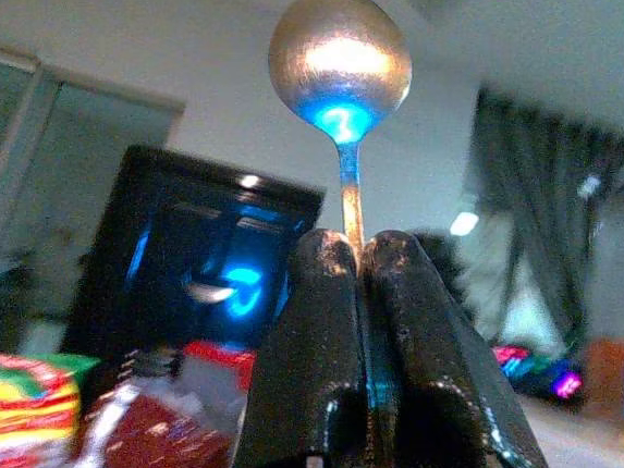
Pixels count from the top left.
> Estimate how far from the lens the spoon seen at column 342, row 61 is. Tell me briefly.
Roughly 12.3 cm from the viewpoint.
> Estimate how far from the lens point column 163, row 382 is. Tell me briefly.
Roughly 51.4 cm from the viewpoint.
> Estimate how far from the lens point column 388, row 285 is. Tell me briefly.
Roughly 7.4 cm from the viewpoint.
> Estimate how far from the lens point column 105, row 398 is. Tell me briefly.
Roughly 44.6 cm from the viewpoint.
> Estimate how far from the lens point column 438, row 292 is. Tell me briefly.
Roughly 6.9 cm from the viewpoint.
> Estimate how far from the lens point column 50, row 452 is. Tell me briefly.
Roughly 41.8 cm from the viewpoint.
